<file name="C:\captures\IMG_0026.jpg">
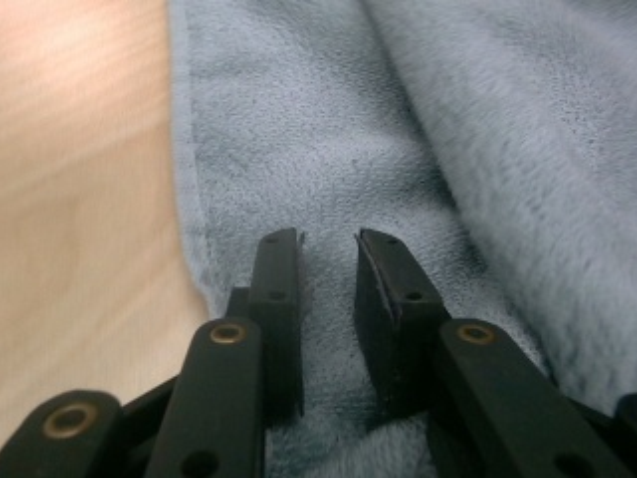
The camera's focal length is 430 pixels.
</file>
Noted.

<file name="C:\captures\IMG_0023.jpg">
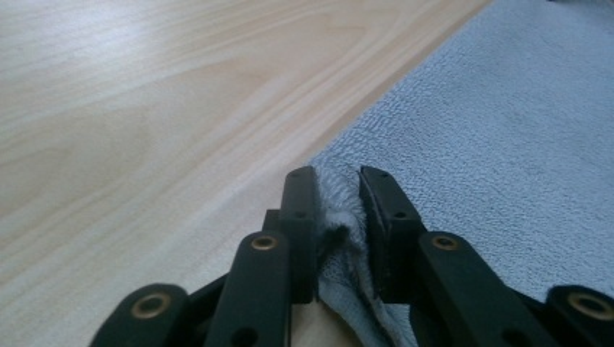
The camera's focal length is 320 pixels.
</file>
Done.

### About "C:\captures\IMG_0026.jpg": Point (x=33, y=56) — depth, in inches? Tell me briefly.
Maybe 5 inches.

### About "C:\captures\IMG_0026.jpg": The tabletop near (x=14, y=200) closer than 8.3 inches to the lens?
Yes.

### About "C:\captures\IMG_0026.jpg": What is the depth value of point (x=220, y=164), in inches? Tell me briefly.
Around 5 inches.

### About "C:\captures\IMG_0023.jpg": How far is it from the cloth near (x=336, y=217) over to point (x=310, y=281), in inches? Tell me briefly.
The distance is about 1 inch.

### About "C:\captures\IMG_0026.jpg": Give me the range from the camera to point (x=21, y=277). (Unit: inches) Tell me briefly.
Around 4 inches.

